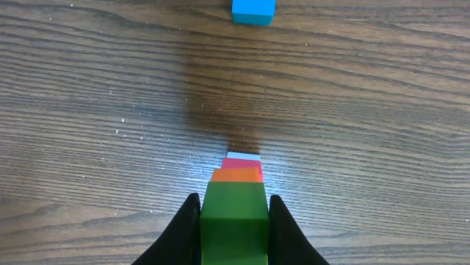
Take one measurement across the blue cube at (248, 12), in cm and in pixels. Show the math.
Real size ≈ 2.6 cm
Endpoints: (231, 12), (275, 12)
Size in pixels = 275 - 231 = 44 px
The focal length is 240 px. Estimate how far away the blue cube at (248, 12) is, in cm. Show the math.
Distance = focal length × real size / size in pixels = 240 × 2.6 / 44 = 14.2 cm
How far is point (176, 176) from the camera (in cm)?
19.7
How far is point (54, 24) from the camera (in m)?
0.177
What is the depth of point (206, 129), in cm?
18.8
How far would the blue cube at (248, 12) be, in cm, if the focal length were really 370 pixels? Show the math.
Distance = focal length × real size / size in pixels = 370 × 2.6 / 44 = 21.9 cm
